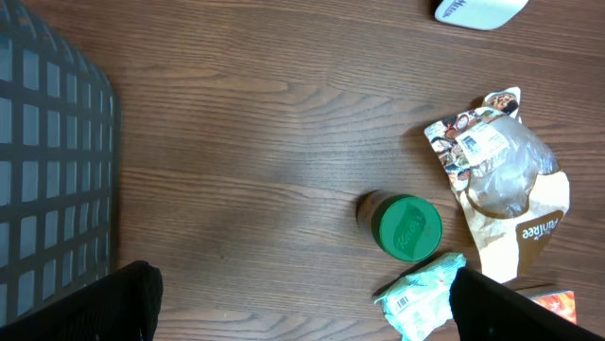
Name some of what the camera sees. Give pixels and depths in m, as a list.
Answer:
- basket (47, 189): 0.211 m

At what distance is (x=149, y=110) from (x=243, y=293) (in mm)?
245

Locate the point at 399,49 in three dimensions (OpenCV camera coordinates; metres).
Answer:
(0.119, -0.152, 0.383)

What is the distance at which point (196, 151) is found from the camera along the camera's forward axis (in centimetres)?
36.5

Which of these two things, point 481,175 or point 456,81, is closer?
point 481,175

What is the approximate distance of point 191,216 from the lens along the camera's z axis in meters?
0.366

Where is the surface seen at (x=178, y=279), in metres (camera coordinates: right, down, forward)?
(-0.151, 0.130, 0.366)

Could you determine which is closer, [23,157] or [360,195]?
[23,157]

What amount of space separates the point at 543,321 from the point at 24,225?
0.258 m

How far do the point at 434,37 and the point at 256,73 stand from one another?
229 mm

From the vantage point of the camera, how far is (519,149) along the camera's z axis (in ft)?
1.130

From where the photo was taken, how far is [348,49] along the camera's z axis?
37.8 cm

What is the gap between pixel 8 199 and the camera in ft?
0.580

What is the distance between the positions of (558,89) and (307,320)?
445 mm

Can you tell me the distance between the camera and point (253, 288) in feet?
1.228

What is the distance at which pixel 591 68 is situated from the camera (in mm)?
406

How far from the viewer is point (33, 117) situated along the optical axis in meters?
0.194

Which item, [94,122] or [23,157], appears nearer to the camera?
[23,157]
